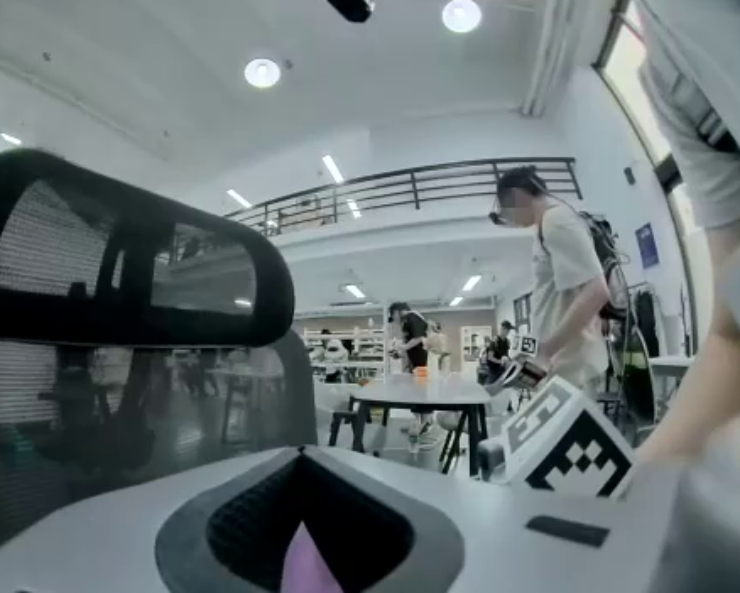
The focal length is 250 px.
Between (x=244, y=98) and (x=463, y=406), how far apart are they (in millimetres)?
5011

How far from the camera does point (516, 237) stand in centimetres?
342.1

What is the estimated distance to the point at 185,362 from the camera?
8.26 inches

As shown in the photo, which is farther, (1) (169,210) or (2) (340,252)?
(2) (340,252)

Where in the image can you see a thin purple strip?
(311, 580)

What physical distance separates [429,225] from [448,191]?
79.3cm

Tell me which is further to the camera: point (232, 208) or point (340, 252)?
point (232, 208)

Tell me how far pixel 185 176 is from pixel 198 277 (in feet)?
20.507

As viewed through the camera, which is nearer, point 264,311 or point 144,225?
point 144,225

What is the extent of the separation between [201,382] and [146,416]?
0.232 ft

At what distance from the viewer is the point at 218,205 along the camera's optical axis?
5031 millimetres

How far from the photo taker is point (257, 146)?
13.720ft

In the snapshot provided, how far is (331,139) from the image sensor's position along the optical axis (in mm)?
4196

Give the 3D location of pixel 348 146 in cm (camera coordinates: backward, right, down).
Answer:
(-427.8, -26.4, -266.0)

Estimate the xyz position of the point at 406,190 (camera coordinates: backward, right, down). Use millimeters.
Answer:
(-4071, 614, -1685)

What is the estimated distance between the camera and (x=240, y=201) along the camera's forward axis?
4.963 meters

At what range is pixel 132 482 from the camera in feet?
0.389

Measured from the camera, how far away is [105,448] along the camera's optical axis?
0.111 meters
